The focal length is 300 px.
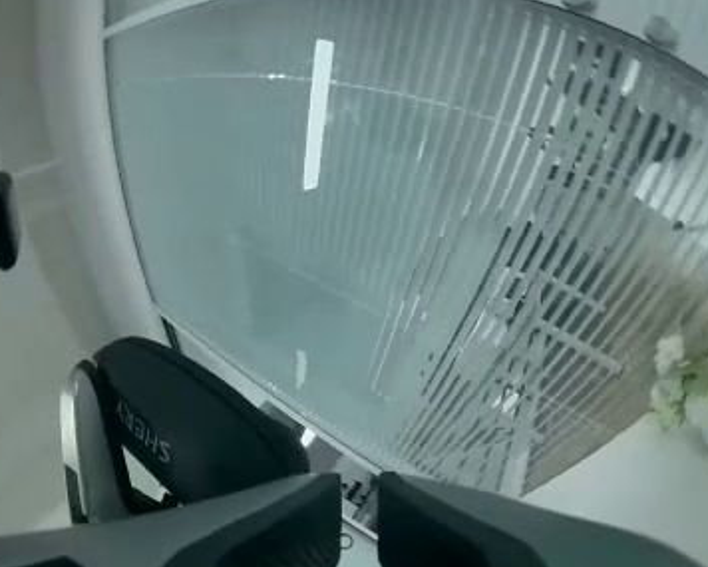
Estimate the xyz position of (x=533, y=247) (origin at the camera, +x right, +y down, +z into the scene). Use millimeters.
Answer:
(251, -55, 389)

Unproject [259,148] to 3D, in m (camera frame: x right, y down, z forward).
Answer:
(-0.184, -0.269, 0.565)

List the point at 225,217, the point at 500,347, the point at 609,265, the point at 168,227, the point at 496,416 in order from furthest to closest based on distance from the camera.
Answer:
the point at 168,227 > the point at 225,217 > the point at 496,416 > the point at 500,347 > the point at 609,265

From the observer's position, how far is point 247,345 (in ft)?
3.011

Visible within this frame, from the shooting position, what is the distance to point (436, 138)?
40.4cm

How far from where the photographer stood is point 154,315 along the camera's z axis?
1245 millimetres

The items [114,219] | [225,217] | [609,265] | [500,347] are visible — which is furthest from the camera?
[114,219]

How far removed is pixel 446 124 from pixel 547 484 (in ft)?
2.475

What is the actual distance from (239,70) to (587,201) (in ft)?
2.033

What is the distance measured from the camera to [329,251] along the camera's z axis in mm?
588

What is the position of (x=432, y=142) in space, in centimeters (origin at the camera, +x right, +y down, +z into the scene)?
(11.0, -20.2, 40.9)

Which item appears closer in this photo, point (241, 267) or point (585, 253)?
point (585, 253)

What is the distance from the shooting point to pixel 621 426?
39.0cm

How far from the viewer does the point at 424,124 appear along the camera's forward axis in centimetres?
40.3

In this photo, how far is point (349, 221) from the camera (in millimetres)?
536

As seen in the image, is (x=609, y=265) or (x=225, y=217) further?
(x=225, y=217)

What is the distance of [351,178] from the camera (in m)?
0.499

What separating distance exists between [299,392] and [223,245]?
19.32 inches

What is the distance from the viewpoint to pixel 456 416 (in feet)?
1.944

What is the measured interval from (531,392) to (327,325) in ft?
1.472

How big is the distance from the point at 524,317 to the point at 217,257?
0.744 metres

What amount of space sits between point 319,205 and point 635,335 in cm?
56.2

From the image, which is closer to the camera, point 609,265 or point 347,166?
point 609,265
